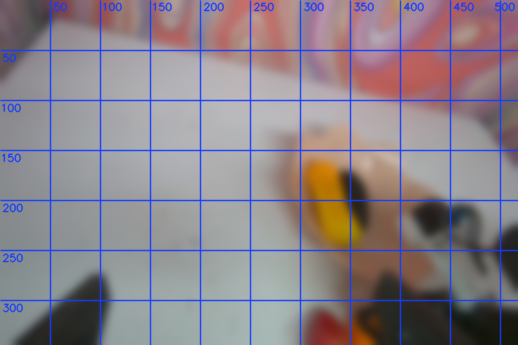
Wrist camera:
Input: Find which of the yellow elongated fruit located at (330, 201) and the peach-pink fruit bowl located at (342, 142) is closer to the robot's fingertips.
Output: That's the yellow elongated fruit.
